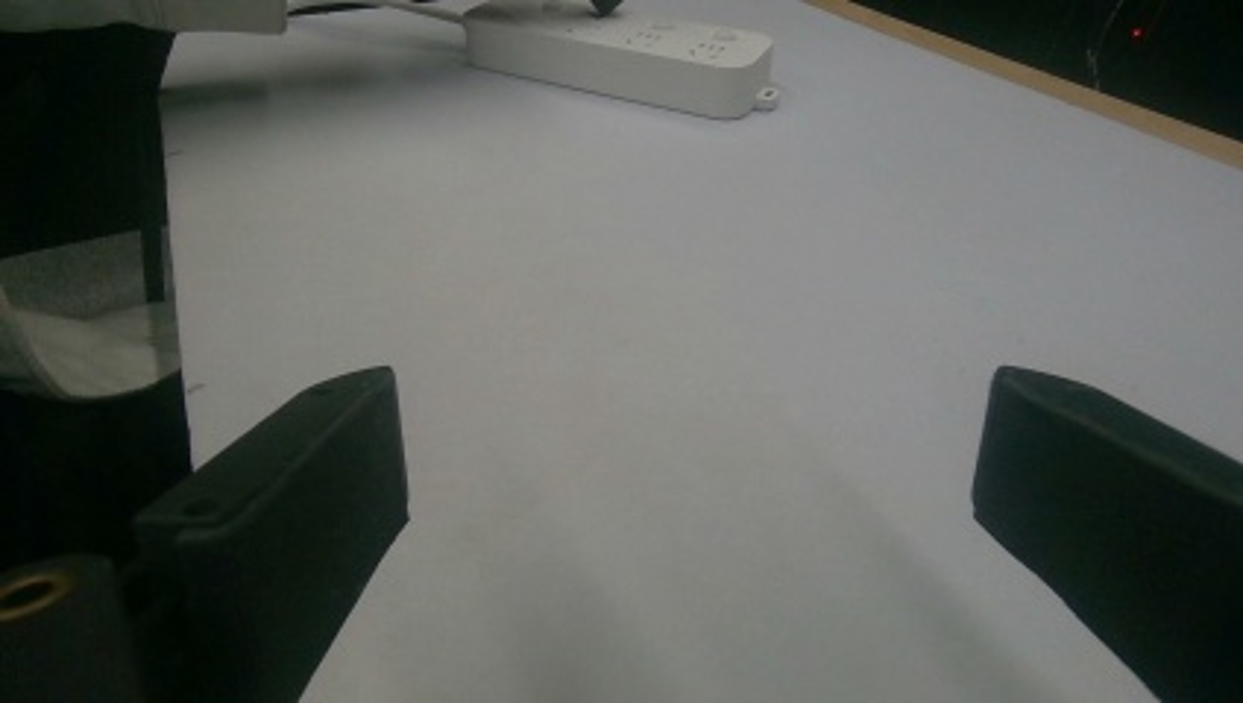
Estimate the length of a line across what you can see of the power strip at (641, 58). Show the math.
Actual span ≈ 19.6 cm
Opposite edges: (468, 29), (768, 81)
Span in the image = √((768 - 468)² + (81 - 29)²) = 304 px
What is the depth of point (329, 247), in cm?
27.3
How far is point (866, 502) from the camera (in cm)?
18.8
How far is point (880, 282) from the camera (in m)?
0.265
